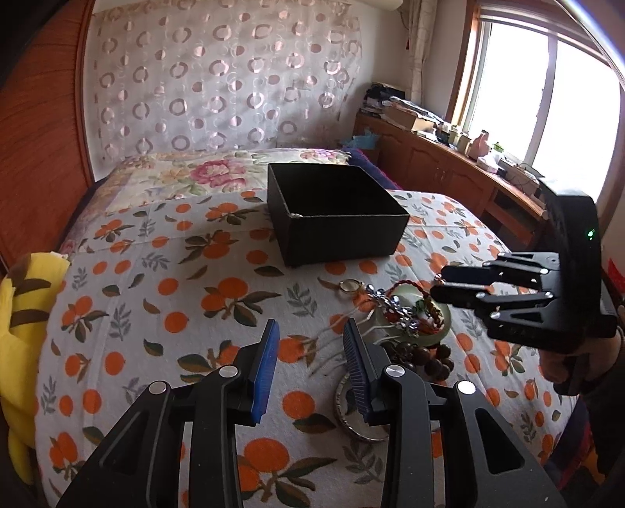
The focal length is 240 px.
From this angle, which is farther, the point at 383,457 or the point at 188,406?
the point at 383,457

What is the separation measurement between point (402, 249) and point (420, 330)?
0.134 meters

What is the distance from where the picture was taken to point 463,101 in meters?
1.337

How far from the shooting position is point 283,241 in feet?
0.735

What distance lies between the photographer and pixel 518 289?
0.870 feet

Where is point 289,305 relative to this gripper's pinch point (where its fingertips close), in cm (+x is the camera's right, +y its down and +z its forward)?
(-1.9, -0.2, 6.8)

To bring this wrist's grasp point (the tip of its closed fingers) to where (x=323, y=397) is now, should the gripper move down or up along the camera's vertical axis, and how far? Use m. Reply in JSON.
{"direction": "down", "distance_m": 0.055}

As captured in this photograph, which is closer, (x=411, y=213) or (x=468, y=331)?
(x=468, y=331)

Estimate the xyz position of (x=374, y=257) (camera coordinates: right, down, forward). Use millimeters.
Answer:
(69, -10, 261)

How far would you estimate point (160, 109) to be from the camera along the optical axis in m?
1.308

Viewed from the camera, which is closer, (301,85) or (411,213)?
(411,213)

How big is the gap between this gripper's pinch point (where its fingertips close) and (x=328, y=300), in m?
0.081

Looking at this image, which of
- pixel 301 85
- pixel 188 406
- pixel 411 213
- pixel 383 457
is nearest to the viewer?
pixel 188 406

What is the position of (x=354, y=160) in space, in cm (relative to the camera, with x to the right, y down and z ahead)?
(24.9, -61.7, 130.4)

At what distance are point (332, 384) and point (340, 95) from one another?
2282 mm

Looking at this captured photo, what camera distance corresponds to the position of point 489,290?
252 mm

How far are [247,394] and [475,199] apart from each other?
1.505 m

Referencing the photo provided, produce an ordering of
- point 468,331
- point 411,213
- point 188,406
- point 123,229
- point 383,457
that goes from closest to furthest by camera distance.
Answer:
1. point 188,406
2. point 383,457
3. point 468,331
4. point 123,229
5. point 411,213

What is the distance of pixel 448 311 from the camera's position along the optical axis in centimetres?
18.8

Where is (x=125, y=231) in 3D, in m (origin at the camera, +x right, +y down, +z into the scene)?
(-0.237, -0.043, 0.236)

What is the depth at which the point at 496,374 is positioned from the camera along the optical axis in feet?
0.536

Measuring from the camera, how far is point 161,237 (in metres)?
0.237

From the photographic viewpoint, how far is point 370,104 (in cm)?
182.1

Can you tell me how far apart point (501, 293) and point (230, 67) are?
209.3 cm

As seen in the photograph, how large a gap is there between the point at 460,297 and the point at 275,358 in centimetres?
15.7

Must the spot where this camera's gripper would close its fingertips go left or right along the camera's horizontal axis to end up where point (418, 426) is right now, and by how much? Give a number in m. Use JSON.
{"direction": "right", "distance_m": 0.029}

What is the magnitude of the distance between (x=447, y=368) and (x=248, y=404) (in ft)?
0.512
